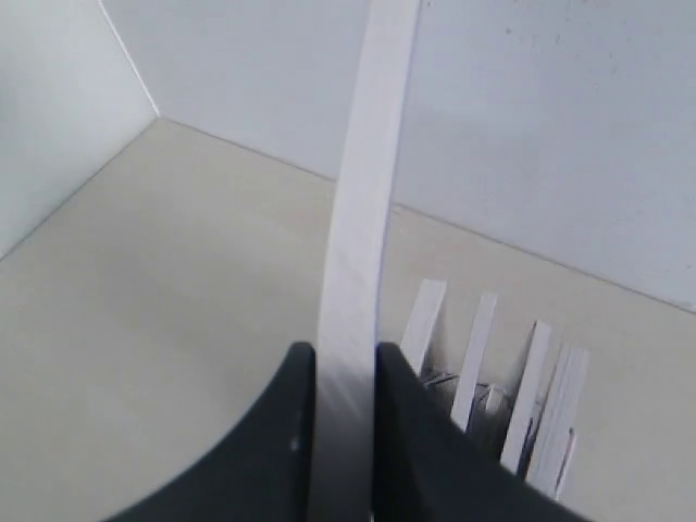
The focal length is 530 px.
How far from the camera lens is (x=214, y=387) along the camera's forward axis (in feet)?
1.99

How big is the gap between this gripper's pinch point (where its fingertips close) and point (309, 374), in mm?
23

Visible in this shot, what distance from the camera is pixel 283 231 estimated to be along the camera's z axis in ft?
2.39

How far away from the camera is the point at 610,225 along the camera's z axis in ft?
1.80

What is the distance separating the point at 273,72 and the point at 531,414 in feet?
1.61

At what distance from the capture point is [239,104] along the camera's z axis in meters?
0.76

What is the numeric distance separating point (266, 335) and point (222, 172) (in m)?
0.30

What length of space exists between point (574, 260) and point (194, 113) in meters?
0.59

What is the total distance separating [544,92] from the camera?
473mm

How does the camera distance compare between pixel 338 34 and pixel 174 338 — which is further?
pixel 174 338

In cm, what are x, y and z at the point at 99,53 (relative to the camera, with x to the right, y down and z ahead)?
(-35.8, -26.7, 78.4)

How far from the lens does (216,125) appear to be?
833mm

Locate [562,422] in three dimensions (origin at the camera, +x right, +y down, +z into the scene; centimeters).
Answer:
(13.3, 11.3, 33.2)

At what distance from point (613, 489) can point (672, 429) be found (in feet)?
0.28

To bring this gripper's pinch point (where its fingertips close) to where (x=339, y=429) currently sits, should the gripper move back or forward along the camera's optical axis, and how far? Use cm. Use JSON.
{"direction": "back", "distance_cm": 2.7}

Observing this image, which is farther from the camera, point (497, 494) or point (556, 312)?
point (556, 312)

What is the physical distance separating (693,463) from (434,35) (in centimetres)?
45.7

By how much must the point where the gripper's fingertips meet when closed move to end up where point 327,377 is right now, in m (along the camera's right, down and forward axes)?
(-0.003, -0.007, -0.024)

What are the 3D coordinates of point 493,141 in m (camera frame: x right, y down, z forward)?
(0.150, -0.098, 0.549)

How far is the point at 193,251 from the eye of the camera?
73.1 cm

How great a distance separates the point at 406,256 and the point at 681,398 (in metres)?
0.32

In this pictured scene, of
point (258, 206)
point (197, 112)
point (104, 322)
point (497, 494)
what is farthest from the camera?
point (197, 112)

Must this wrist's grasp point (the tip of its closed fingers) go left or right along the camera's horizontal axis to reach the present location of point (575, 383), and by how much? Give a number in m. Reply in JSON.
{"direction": "right", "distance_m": 0.147}

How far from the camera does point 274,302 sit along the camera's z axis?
0.66 m

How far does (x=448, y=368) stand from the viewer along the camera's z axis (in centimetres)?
57.5

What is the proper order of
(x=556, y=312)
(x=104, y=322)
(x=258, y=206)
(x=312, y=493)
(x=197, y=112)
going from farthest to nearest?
(x=197, y=112) > (x=258, y=206) > (x=104, y=322) > (x=556, y=312) > (x=312, y=493)
